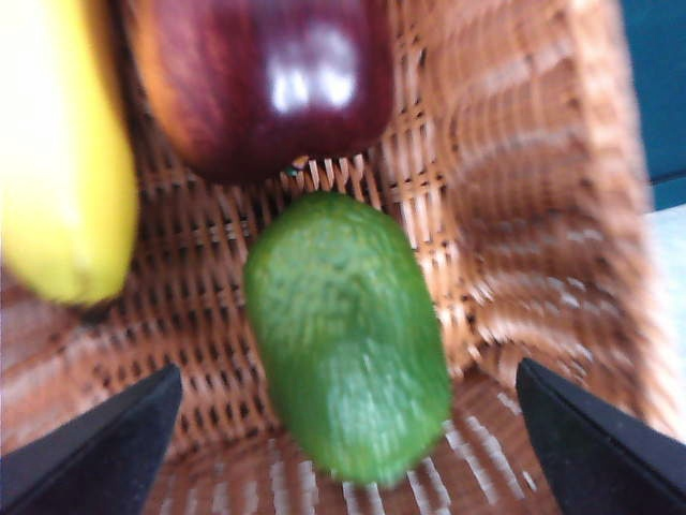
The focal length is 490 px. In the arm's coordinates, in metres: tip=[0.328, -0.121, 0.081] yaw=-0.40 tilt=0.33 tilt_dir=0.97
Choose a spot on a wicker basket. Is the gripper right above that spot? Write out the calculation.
Wicker basket: at (506, 165)
Where the gripper would land: (355, 375)
Error right in the image: about 0.047 m
Error up in the image: about 0.056 m
Image right, in the arm's axes = (cos(yaw), sin(yaw)) = (cos(-0.40), sin(-0.40)) = (0.921, -0.389)
Image up, in the arm's axes = (-sin(yaw), cos(yaw)) = (0.389, 0.921)
Move = error right * image right + error up * image up = 0.047 * (0.921, -0.389) + 0.056 * (0.389, 0.921) = (0.065, 0.033) m
New position = tip + move = (0.328, -0.121) + (0.065, 0.033) = (0.393, -0.088) m
Distance to move = sqrt(0.065^2 + 0.033^2) = 0.073 m
Lined up (within 0.02 m)? 0.073 >= 0.02, so no
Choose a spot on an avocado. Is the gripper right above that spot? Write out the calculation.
Avocado: at (341, 315)
Where the gripper would land: (355, 375)
Error right in the image: about -0.003 m
Error up in the image: about 0.016 m
Image right, in the arm's axes = (cos(yaw), sin(yaw)) = (cos(-0.40), sin(-0.40)) = (0.921, -0.389)
Image up, in the arm's axes = (-sin(yaw), cos(yaw)) = (0.389, 0.921)
Move = error right * image right + error up * image up = -0.003 * (0.921, -0.389) + 0.016 * (0.389, 0.921) = (0.003, 0.016) m
New position = tip + move = (0.328, -0.121) + (0.003, 0.016) = (0.331, -0.105) m
Distance to move = sqrt(0.003^2 + 0.016^2) = 0.016 m
Lined up (within 0.02 m)? 0.016 < 0.02, so yes
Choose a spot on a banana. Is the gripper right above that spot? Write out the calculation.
Banana: at (68, 172)
Where the gripper would land: (355, 375)
Error right in the image: about -0.072 m
Error up in the image: about 0.052 m
Image right, in the arm's axes = (cos(yaw), sin(yaw)) = (cos(-0.40), sin(-0.40)) = (0.921, -0.389)
Image up, in the arm's axes = (-sin(yaw), cos(yaw)) = (0.389, 0.921)
Move = error right * image right + error up * image up = -0.072 * (0.921, -0.389) + 0.052 * (0.389, 0.921) = (-0.046, 0.076) m
New position = tip + move = (0.328, -0.121) + (-0.046, 0.076) = (0.282, -0.045) m
Distance to move = sqrt((-0.046)^2 + 0.076^2) = 0.089 m
Lined up (within 0.02 m)? 0.089 >= 0.02, so no
